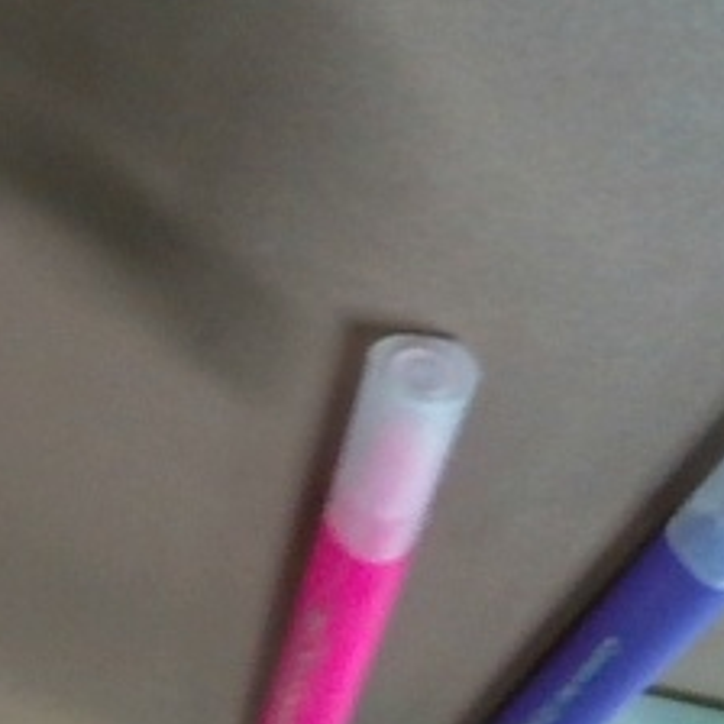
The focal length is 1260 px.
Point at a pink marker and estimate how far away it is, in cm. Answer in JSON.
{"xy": [418, 383], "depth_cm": 17.4}
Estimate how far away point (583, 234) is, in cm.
16.4
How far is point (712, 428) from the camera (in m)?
0.189
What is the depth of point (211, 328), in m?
0.177
